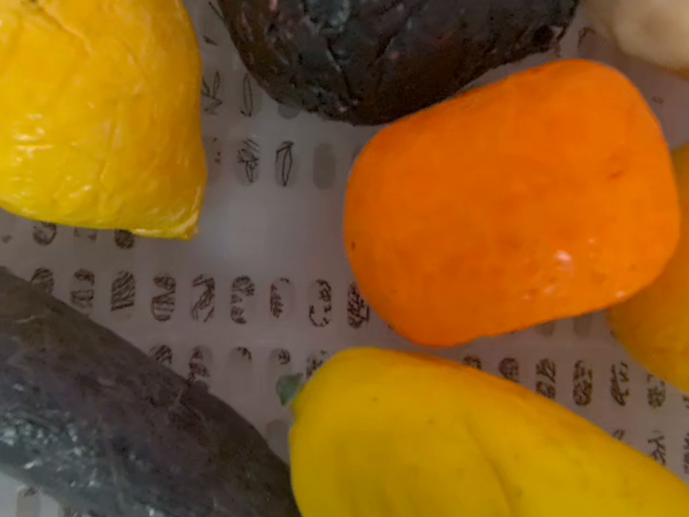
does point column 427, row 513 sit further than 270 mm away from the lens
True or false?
False.
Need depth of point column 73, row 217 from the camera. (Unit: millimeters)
114 mm.
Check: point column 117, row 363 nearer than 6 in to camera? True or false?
True.
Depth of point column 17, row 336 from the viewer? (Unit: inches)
4.4 in.
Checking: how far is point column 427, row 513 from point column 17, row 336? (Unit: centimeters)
7.9 cm.
